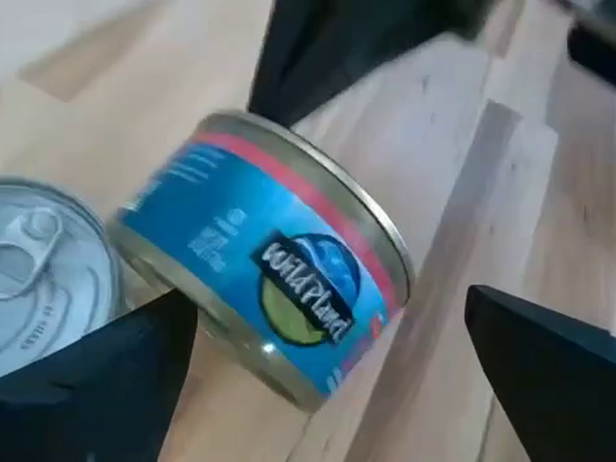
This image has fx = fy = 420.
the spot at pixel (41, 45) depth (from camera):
21 centimeters
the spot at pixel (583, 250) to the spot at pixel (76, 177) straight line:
24 centimeters
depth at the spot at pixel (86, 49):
21 centimeters
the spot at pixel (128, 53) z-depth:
21 centimeters
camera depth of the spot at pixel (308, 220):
9 centimeters
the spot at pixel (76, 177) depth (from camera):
18 centimeters
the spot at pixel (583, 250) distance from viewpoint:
20 centimeters
